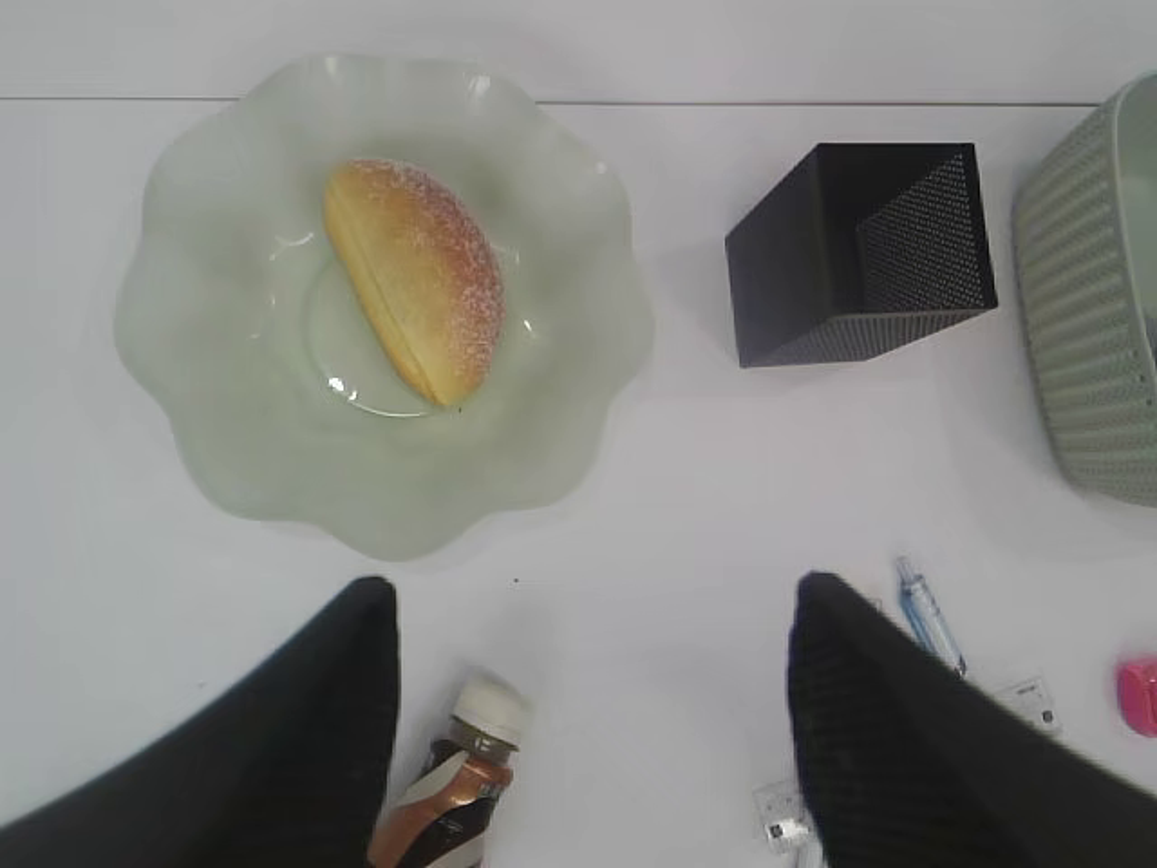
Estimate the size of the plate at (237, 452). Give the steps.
Physical size ~ 21.2 cm
Opposite edges: (142, 223), (634, 377)
Size in pixels = sqrt((634 - 142)**2 + (377 - 223)**2) = 516 px
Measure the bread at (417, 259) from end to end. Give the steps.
Physical size ~ 11.1 cm
Opposite edges: (367, 159), (480, 385)
Size in pixels = sqrt((480 - 367)**2 + (385 - 159)**2) = 253 px
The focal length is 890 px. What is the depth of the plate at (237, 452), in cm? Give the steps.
Depth = focal length * physical size / size in pixels = 890 * 21.2 / 516 = 36.6 cm
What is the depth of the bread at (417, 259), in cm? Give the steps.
Depth = focal length * physical size / size in pixels = 890 * 11.1 / 253 = 39.0 cm
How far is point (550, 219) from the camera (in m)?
0.423
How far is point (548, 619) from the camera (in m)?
0.419
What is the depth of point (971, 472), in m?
0.472
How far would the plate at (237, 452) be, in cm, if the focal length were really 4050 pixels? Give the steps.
Depth = focal length * physical size / size in pixels = 4050 * 21.2 / 516 = 166.4 cm
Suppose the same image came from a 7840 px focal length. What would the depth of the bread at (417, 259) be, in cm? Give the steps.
Depth = focal length * physical size / size in pixels = 7840 * 11.1 / 253 = 344.0 cm
